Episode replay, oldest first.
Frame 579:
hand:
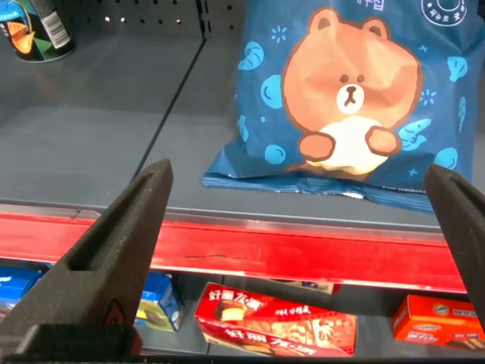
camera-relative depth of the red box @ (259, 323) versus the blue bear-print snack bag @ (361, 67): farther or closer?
farther
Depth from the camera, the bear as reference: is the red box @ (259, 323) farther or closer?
farther
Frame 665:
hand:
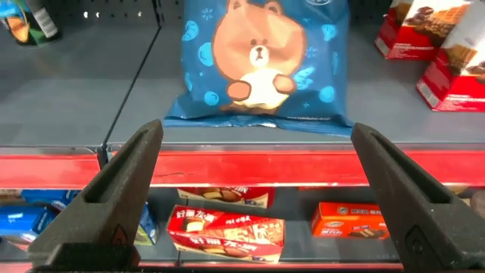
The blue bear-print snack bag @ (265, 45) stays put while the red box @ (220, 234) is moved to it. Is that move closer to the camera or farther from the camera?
closer
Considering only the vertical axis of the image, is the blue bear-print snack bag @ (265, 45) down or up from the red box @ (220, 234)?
up
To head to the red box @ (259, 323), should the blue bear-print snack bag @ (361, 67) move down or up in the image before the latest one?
down
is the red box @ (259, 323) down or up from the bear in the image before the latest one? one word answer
down
